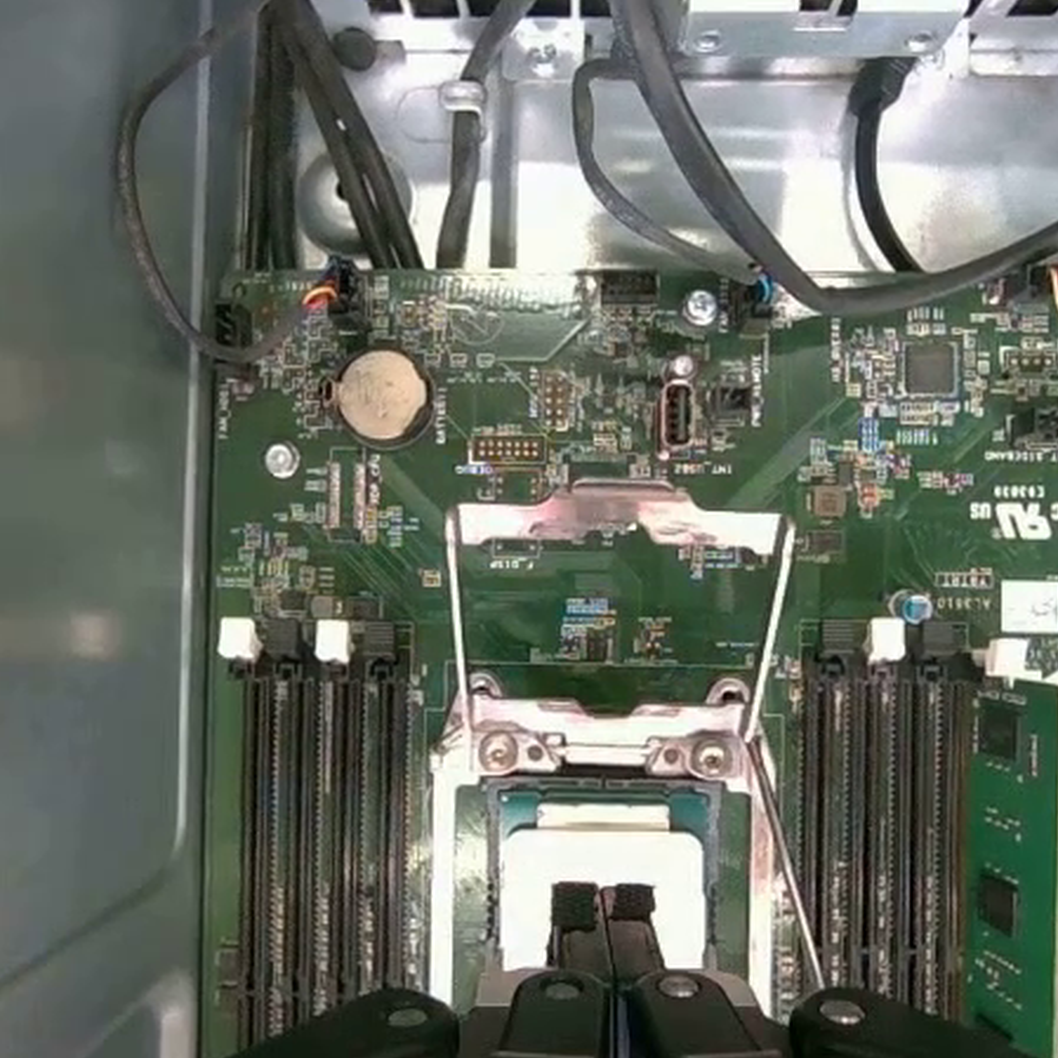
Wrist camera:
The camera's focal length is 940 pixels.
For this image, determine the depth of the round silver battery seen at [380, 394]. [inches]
It's about 8.2 in away.
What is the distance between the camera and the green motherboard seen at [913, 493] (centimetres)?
Roughly 20.8 cm from the viewpoint.
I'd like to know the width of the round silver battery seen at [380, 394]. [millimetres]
21 mm wide.
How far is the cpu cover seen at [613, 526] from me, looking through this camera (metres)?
I'd say 0.206 m.
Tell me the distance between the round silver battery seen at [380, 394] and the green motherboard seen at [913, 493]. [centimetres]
Roughly 12.1 cm.
